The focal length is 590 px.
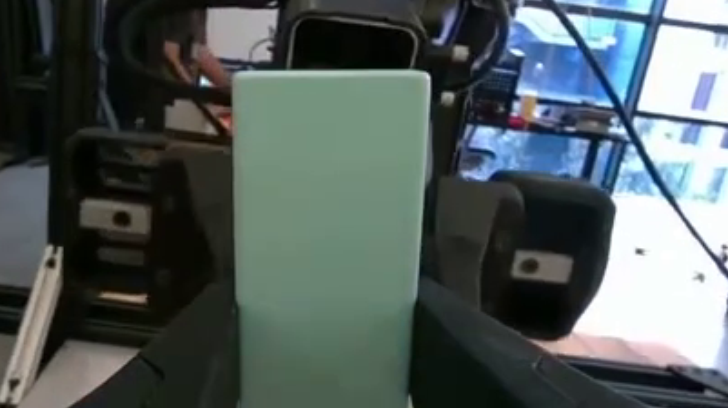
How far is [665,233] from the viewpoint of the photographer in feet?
13.864

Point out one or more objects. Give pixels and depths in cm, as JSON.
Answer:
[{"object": "teal block", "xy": [324, 291], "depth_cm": 9.5}]

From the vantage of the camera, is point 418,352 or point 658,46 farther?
point 658,46

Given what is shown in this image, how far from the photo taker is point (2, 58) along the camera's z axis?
3.418m

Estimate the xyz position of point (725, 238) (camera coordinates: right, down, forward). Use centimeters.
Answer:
(220.7, 21.7, 398.7)

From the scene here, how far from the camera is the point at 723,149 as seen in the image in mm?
4405

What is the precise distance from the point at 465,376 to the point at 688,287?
4.096 metres

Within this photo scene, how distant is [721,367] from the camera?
2733mm

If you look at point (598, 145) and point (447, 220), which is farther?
point (598, 145)

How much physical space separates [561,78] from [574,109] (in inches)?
8.83

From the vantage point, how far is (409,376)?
0.100m

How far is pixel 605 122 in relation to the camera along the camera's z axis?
427.2 centimetres

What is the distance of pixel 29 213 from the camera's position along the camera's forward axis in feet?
9.836

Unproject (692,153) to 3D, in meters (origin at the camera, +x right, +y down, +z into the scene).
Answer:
(2.237, -0.347, 4.424)

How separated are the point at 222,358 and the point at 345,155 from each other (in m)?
0.036

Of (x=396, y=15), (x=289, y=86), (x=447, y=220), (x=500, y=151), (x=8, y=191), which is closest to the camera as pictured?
(x=289, y=86)

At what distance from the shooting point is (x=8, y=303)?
23.00 inches

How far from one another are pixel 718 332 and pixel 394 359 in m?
3.505
